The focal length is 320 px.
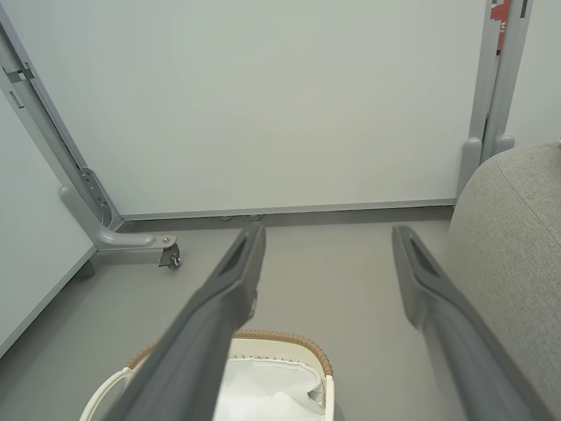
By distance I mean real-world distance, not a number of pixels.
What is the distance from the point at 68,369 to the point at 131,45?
2.314 feet

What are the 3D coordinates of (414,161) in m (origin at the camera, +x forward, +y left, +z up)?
(0.737, -0.321, 0.119)

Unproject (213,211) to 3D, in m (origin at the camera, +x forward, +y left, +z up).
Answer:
(0.952, 0.191, -0.004)

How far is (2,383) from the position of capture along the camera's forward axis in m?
0.698

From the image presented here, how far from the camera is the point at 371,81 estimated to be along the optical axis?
0.663 metres

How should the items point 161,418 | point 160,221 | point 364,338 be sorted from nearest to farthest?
point 161,418, point 364,338, point 160,221

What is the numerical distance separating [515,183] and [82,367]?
86.3 cm

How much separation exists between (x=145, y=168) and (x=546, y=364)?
0.931 m

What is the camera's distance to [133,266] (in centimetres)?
95.2

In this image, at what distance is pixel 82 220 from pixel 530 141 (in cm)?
110.1

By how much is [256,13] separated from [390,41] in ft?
0.869

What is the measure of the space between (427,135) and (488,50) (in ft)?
0.632

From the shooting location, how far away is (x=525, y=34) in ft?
1.791

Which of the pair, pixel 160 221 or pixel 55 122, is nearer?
pixel 55 122

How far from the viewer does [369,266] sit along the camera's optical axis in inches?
29.26

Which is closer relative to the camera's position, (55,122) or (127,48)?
(127,48)

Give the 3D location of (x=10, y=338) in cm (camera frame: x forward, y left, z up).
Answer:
(68.1, 55.5, -26.4)

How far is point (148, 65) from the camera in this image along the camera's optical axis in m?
0.749

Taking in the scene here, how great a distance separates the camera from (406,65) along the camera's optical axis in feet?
2.072

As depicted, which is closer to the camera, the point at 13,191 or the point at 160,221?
the point at 13,191

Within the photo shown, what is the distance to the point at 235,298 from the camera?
86 mm

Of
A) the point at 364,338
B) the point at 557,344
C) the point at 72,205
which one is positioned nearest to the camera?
the point at 557,344

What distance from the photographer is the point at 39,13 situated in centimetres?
72.9
